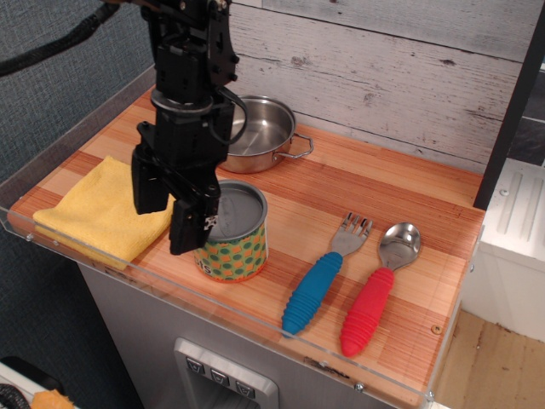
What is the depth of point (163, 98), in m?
0.328
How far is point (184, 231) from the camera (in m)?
0.350
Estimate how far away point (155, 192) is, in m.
0.406
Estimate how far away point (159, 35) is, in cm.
32.4
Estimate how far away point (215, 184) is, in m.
0.340
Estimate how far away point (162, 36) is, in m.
0.327
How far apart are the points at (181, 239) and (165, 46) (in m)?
0.126
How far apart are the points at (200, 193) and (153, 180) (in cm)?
7.1
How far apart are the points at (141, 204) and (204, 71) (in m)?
0.130
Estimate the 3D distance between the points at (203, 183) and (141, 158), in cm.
7.2
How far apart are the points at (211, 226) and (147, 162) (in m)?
0.071
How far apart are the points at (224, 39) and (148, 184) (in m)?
0.135
